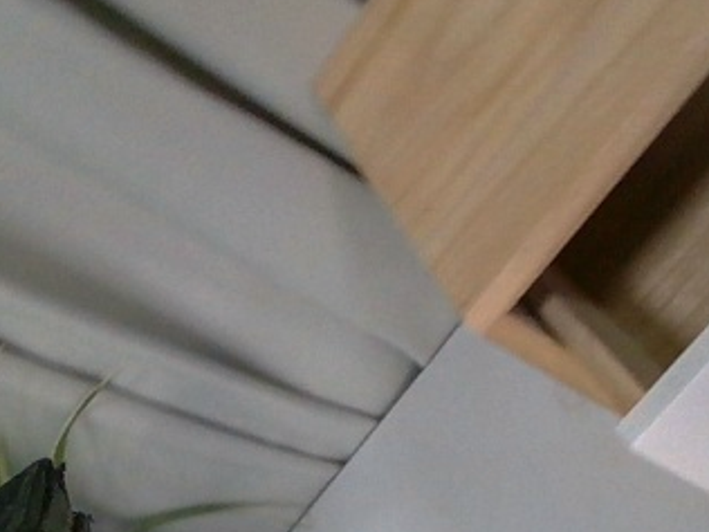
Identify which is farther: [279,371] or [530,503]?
[279,371]

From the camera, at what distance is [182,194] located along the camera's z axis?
0.541 metres

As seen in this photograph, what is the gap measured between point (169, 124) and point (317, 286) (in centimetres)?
15.1

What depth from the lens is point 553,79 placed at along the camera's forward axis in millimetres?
326

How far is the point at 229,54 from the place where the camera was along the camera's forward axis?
0.511 meters

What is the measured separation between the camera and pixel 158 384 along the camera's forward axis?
1.989 feet

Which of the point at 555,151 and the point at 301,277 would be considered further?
the point at 301,277

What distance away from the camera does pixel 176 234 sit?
56.3 centimetres

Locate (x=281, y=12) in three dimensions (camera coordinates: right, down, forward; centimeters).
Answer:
(-4.1, -14.1, 50.8)

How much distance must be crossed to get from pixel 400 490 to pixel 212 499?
0.500ft

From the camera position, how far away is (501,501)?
0.551 meters

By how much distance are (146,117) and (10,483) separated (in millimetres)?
442

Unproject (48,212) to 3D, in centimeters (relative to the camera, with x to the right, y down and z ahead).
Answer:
(-18.3, -3.2, 53.7)

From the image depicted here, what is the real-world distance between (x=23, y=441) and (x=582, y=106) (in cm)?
44.7

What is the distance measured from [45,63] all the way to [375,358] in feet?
1.025

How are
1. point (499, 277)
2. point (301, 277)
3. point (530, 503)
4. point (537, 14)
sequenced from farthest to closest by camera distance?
point (301, 277) > point (530, 503) > point (537, 14) > point (499, 277)

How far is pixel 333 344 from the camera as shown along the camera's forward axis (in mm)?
647

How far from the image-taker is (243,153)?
1.763 feet

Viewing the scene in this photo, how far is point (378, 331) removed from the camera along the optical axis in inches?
25.14

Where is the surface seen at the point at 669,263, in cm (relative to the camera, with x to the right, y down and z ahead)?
(12.3, -0.1, 35.2)

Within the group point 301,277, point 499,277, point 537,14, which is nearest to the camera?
point 499,277

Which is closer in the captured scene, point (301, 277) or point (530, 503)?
point (530, 503)

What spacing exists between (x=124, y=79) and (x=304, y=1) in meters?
0.109
